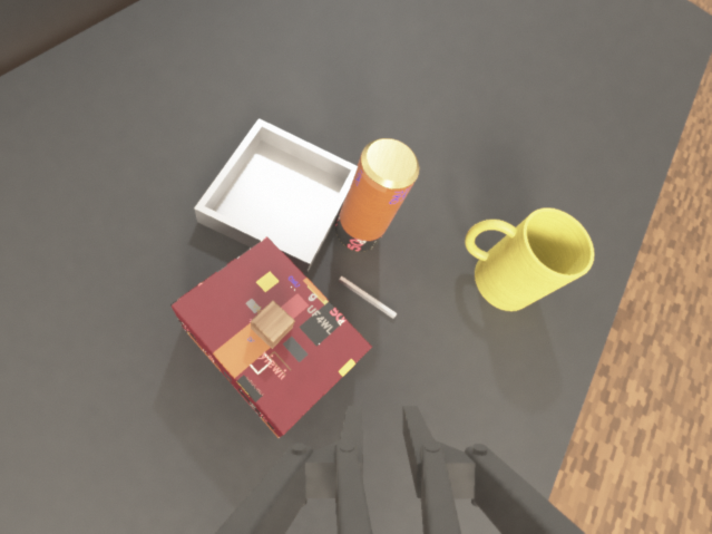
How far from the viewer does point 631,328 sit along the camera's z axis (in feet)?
4.95

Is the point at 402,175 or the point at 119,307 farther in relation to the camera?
the point at 119,307

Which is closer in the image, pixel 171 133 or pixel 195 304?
pixel 195 304

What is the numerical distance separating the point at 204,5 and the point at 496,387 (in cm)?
61.3

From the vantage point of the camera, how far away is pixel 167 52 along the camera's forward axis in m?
0.53

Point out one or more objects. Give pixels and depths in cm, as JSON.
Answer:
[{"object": "mug", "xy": [516, 264], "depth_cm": 42.6}, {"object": "tray", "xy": [278, 194], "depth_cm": 48.3}, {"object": "cube", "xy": [272, 323], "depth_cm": 33.3}, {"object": "can", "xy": [376, 193], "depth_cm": 37.5}, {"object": "box", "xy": [249, 357], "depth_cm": 34.3}]

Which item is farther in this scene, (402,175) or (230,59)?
(230,59)

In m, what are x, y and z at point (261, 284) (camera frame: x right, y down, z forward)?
(-0.082, 0.016, 0.369)

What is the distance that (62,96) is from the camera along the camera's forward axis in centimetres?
47.6

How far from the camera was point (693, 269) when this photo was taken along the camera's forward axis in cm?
169.1

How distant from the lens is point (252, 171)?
488 mm

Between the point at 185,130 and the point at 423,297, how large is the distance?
0.33 metres

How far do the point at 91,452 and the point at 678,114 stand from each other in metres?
0.94

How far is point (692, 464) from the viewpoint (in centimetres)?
135.0

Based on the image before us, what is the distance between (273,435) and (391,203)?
0.24 metres

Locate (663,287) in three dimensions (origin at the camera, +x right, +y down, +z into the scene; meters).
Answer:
(1.166, 0.077, 1.619)

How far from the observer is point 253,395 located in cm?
33.2

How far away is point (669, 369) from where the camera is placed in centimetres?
147.4
